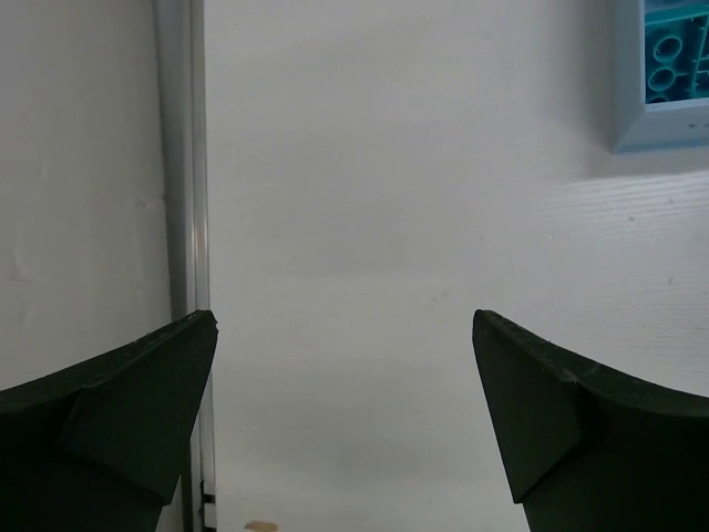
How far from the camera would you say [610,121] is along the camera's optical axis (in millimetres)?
285

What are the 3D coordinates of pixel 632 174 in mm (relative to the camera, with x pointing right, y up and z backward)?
(178, 63, -279)

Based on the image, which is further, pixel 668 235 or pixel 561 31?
pixel 561 31

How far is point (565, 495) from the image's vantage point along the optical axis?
8.4 cm

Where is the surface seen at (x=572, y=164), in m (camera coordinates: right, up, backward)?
(0.145, 0.073, -0.291)

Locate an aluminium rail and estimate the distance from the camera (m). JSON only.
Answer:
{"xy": [178, 166], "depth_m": 0.418}

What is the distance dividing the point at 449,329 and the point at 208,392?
0.723ft

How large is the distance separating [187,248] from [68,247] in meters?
0.096

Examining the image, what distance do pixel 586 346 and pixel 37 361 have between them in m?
0.398

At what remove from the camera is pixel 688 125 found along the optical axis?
23.2 centimetres

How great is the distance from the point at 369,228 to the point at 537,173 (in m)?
0.127

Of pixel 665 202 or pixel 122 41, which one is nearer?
pixel 665 202

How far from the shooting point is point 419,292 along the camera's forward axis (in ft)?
1.058

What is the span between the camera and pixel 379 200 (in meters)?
0.335

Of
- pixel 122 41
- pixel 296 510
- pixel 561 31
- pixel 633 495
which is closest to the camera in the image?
pixel 633 495

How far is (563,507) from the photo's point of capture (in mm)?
85

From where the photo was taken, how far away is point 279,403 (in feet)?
1.172

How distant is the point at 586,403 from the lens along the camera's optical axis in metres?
0.076
